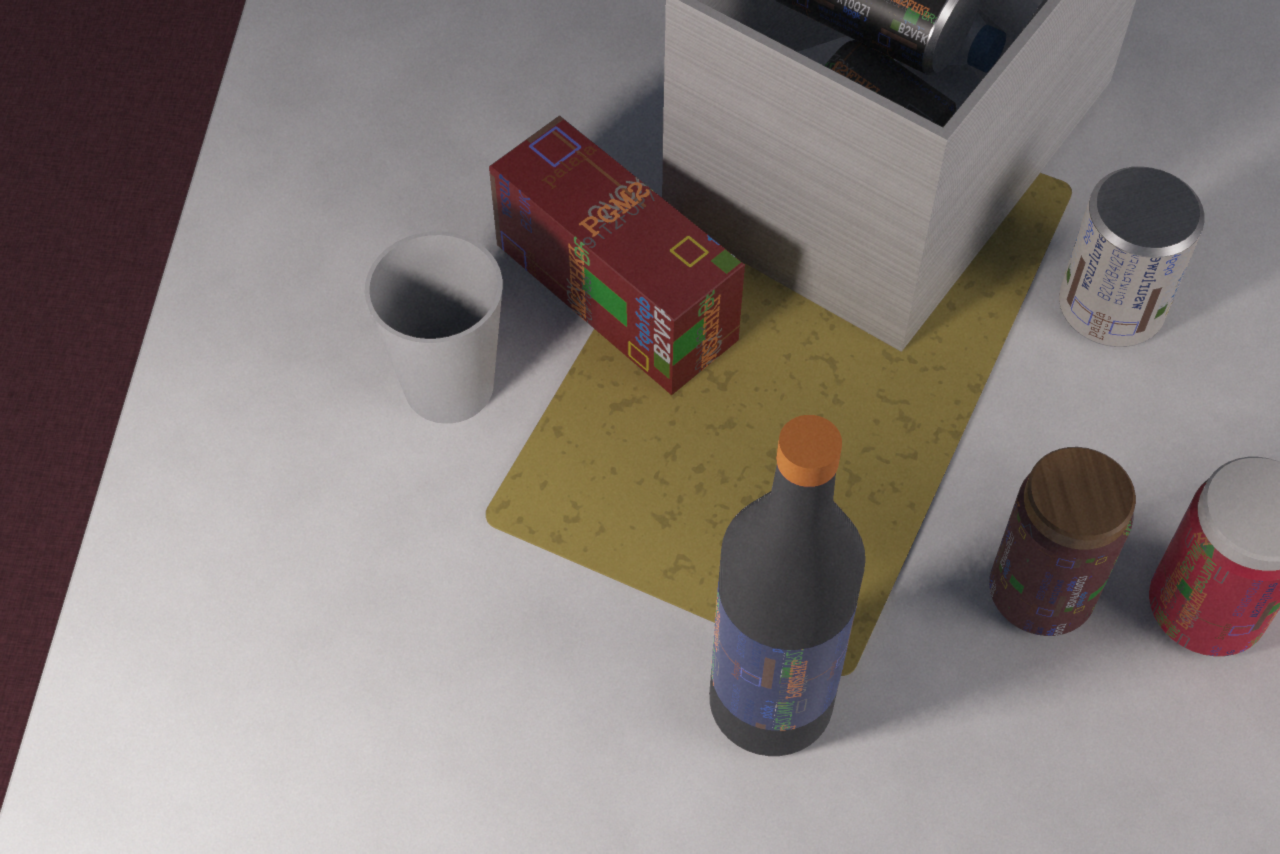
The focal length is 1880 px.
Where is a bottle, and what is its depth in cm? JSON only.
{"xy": [786, 600], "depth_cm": 96.4}
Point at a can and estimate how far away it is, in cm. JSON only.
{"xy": [1130, 255], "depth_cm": 120.1}
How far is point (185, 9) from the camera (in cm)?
239.2
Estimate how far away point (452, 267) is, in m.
1.217
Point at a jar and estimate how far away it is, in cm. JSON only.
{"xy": [1062, 540], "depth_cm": 107.3}
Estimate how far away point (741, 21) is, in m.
1.265
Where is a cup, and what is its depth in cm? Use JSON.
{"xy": [436, 306], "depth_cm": 124.7}
